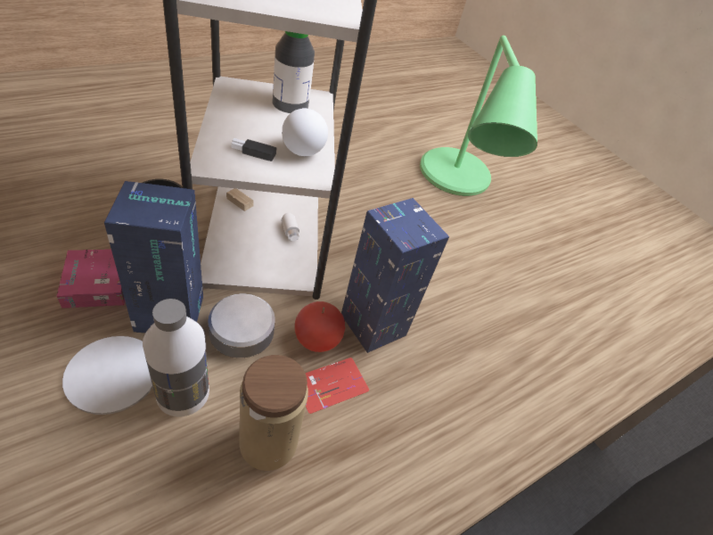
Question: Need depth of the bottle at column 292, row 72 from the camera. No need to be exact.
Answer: Roughly 64 cm from the viewpoint.

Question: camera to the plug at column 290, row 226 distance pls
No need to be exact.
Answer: Looks like 77 cm.

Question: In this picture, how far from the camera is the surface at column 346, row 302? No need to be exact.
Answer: 69 cm or so.

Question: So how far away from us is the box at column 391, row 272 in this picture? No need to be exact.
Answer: I'd say 56 cm.

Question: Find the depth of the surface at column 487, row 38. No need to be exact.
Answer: Depth: 141 cm.

